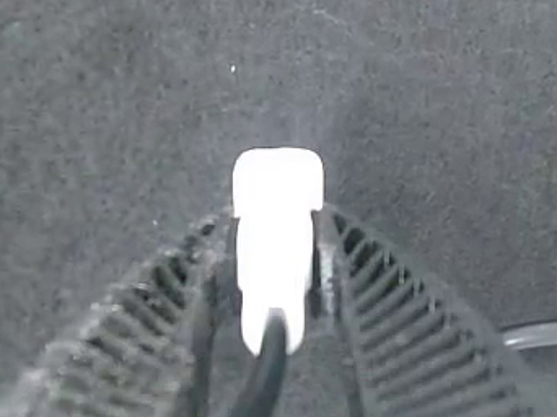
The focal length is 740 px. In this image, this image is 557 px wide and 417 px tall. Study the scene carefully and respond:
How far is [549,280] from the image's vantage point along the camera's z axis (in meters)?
0.17

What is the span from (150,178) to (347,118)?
0.04 meters

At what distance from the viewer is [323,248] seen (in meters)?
0.12

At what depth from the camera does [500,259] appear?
167 millimetres

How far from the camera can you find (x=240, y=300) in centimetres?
12.8

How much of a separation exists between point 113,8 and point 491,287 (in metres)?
0.10

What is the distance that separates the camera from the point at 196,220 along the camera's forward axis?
0.531 ft

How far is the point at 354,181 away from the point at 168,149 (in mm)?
41

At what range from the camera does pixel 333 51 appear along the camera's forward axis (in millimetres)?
162

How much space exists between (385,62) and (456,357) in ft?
0.28

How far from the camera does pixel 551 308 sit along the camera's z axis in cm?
16.8

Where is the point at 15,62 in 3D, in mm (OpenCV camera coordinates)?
(-56, -31, 158)

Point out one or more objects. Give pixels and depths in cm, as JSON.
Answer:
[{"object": "small white plug", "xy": [276, 204], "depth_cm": 12.8}]

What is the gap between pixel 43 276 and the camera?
0.529 feet

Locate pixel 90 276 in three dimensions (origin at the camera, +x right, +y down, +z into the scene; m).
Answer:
(-0.040, 0.014, 0.162)
